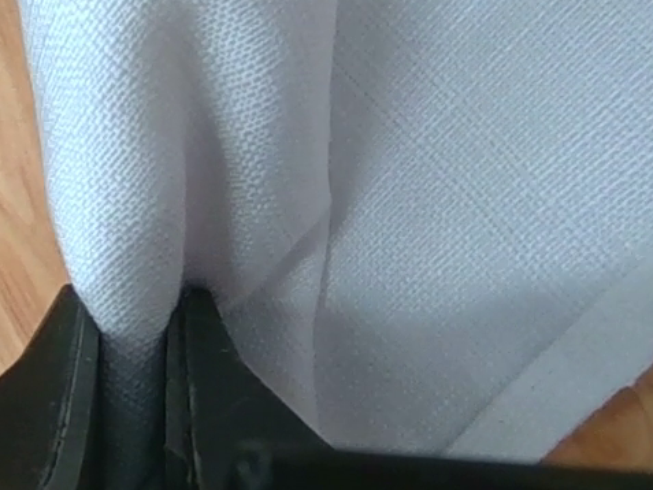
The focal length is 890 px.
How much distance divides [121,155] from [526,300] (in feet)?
0.203

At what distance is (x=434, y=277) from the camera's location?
0.137 meters

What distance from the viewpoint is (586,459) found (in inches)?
5.60

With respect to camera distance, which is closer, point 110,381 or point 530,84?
point 110,381

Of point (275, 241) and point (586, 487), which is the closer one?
point (586, 487)

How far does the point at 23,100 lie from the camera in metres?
0.161

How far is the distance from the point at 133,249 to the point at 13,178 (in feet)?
0.214

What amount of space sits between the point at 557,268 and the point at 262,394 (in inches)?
2.09

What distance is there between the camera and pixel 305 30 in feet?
0.395

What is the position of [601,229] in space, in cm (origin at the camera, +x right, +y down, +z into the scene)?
(3.6, -0.2, 12.9)

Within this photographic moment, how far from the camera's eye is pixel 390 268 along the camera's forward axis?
0.456 ft

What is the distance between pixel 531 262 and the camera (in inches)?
5.23

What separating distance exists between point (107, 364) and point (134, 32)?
4.2 centimetres

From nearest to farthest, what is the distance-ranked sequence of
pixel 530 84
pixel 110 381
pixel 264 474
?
pixel 264 474 < pixel 110 381 < pixel 530 84

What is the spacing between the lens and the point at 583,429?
0.141 m

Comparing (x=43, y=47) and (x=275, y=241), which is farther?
(x=275, y=241)

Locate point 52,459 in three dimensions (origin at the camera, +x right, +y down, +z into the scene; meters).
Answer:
(-0.024, 0.019, 0.075)

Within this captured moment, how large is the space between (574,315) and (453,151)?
0.028 metres

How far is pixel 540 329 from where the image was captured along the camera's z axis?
136 mm

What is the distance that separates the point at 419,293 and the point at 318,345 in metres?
0.019

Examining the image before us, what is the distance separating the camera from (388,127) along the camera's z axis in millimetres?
135

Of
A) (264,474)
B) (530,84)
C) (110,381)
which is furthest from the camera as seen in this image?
(530,84)

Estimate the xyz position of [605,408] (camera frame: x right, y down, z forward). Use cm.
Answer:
(3.9, 2.3, 13.9)
